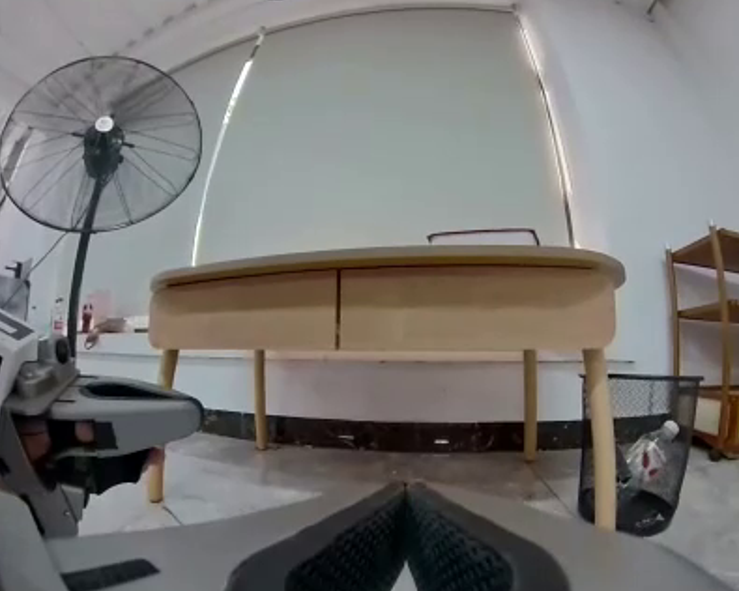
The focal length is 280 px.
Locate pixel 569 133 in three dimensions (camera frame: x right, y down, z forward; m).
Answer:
(0.871, -0.773, 1.034)

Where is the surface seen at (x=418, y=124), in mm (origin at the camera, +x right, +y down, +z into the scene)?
(213, -832, 1278)

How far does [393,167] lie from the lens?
124.4 centimetres

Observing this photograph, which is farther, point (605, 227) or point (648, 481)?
point (605, 227)

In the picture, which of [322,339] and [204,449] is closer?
[322,339]

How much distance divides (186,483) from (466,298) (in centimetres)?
70.8

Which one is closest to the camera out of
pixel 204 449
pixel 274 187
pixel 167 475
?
pixel 167 475

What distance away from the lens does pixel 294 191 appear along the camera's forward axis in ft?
4.318

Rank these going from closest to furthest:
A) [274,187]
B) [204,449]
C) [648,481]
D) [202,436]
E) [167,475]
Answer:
[648,481] → [167,475] → [204,449] → [202,436] → [274,187]

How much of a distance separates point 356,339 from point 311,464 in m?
0.516

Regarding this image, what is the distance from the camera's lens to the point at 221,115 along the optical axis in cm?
158.9

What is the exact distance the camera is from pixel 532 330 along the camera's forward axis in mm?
339

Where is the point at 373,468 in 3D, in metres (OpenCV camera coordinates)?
(0.000, 0.453, 0.661)

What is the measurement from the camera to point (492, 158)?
116.9cm

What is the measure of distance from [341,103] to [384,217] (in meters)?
0.751

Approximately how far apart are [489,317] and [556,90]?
59.36 inches

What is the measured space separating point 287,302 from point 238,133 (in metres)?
1.563

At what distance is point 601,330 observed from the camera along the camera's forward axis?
316 mm

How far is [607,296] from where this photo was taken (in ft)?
1.056

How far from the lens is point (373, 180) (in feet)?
4.092

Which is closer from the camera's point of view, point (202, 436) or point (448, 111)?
point (202, 436)

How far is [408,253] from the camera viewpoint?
0.370m

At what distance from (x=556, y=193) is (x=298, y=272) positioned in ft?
3.953
